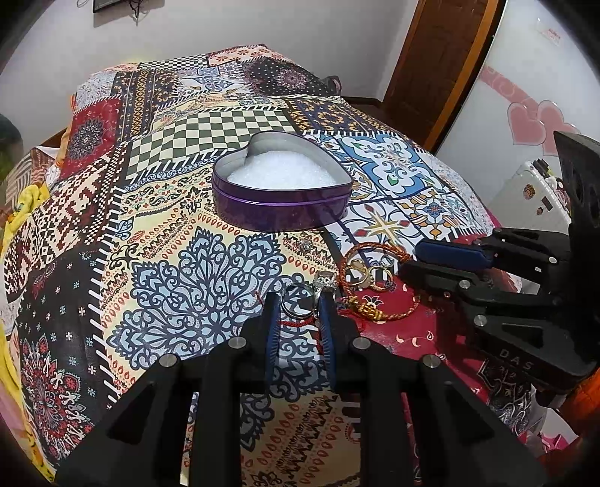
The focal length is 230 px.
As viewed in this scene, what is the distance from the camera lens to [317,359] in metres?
0.112

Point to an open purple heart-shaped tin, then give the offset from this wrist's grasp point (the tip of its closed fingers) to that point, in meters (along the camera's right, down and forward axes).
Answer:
(278, 209), offset (-0.014, -0.055, 0.015)

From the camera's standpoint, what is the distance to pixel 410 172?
251 mm

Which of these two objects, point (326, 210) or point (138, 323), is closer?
point (138, 323)

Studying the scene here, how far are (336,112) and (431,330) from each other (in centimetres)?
34.6

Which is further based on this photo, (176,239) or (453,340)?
(176,239)

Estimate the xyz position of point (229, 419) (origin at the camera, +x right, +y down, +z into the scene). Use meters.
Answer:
(-0.018, 0.044, 0.043)

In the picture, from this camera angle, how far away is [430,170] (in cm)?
28.2

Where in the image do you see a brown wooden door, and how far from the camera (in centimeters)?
(443, 67), 114.1 centimeters

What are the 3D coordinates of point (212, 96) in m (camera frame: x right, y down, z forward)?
(-0.191, -0.314, 0.399)

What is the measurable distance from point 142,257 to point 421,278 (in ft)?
0.616

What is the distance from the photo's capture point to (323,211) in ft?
0.526

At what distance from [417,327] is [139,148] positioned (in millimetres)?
312

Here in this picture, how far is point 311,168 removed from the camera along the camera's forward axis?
18.1 centimetres

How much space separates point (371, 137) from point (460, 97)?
99.7 centimetres

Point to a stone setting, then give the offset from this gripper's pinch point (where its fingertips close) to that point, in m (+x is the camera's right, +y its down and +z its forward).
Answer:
(324, 280), offset (0.015, -0.011, 0.013)

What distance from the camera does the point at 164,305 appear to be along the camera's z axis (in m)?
0.121

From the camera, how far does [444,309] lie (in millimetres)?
125

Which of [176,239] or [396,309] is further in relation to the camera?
[176,239]

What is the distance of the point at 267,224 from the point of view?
0.504ft
